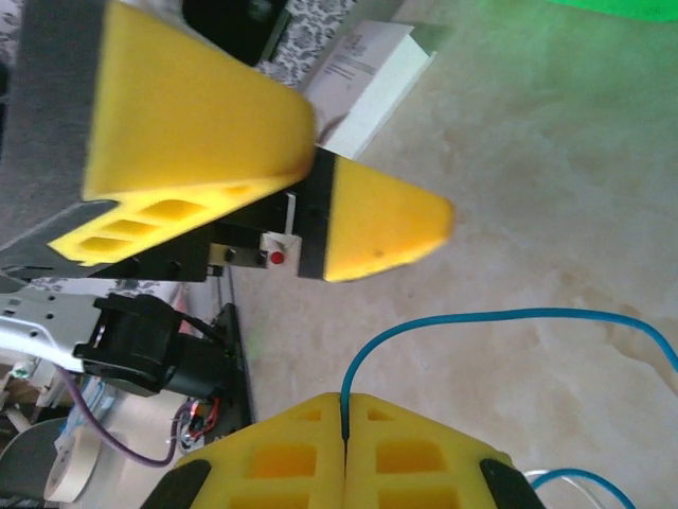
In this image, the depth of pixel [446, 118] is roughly 0.372 meters.
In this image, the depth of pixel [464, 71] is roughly 0.380 meters.
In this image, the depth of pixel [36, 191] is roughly 0.072 meters.
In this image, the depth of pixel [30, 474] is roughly 1.067 meters.
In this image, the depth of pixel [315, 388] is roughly 0.348 meters.
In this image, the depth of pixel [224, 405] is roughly 0.433 meters.
